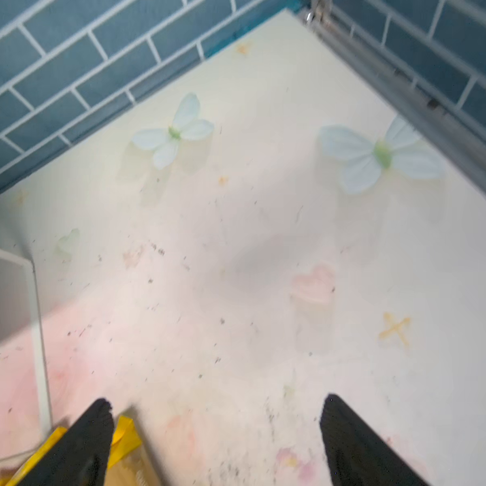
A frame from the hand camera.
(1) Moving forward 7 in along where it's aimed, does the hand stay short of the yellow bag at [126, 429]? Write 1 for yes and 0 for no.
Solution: 0
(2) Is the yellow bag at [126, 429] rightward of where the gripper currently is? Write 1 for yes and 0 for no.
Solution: 0
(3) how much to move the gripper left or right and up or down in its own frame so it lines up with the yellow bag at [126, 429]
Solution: 2.8 in to the left, then 5.8 in down
